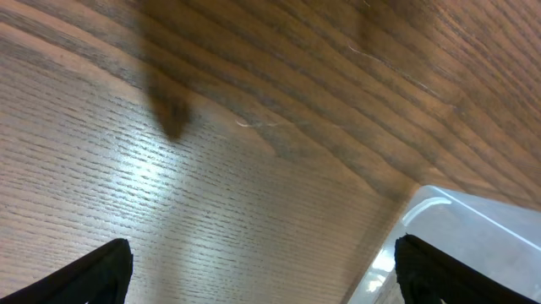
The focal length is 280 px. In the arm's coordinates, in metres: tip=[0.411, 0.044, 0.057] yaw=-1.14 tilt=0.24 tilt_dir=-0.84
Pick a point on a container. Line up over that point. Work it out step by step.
Container: at (473, 232)
Where the gripper would land: (244, 168)
Offset right in the picture ≈ 0.186 m
Offset up in the picture ≈ -0.077 m
Picture right, in the arm's axes = (cos(yaw), sin(yaw)) = (cos(-1.14), sin(-1.14)) = (0.418, -0.909)
Picture up, in the arm's axes = (-sin(yaw), cos(yaw)) = (0.909, 0.418)
Move = offset right × picture right + offset up × picture up = 0.186 × (0.418, -0.909) + (-0.077) × (0.909, 0.418) = (0.008, -0.201) m
New position = tip + move = (0.411, 0.044) + (0.008, -0.201) = (0.419, -0.157) m
Length of the move = √(0.008² + (-0.201)²) = 0.201 m
Lined up to begin with (within 0.02 m)? 0.201 ≥ 0.02, so no
